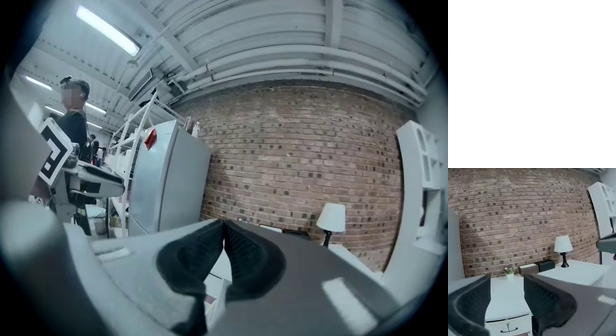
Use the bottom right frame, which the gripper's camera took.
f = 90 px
**From this vantage point, how far off is the spot at column 511, row 236? Round it.**
101 centimeters

**From this vantage point, how far off is the spot at column 551, row 198? Round it.**
119 centimeters

**From this vantage point, how far off is the spot at column 511, row 249? Round it.**
102 centimeters

**From this vantage point, how far off is the spot at column 580, row 261? Round it.**
121 centimeters

**From this vantage point, how far off is the spot at column 464, row 197? Round it.**
73 centimeters

